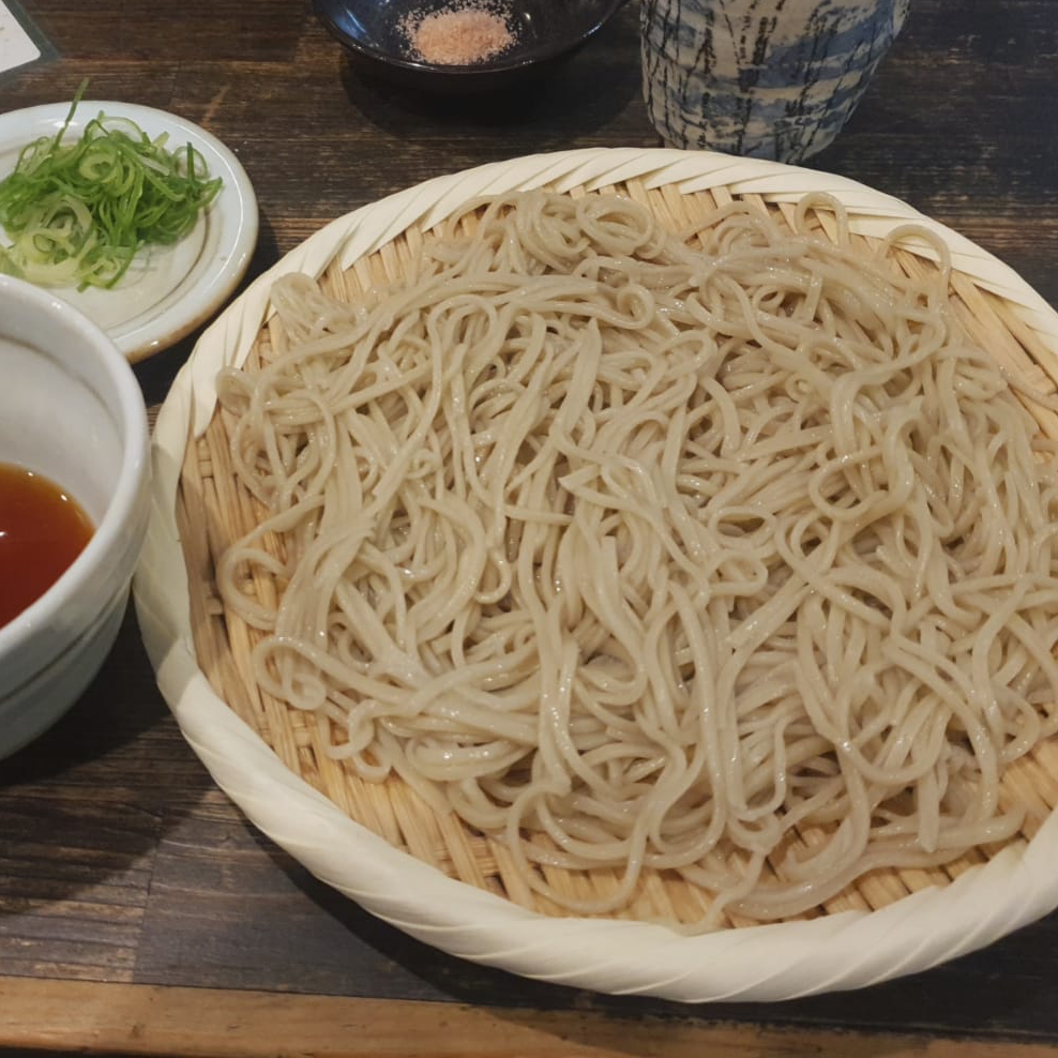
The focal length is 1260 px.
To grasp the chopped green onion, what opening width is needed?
2.4 inches
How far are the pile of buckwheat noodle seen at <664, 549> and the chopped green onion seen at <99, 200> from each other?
7.5 inches
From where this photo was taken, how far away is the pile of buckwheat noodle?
10.6 inches
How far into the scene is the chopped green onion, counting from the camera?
14.0 inches
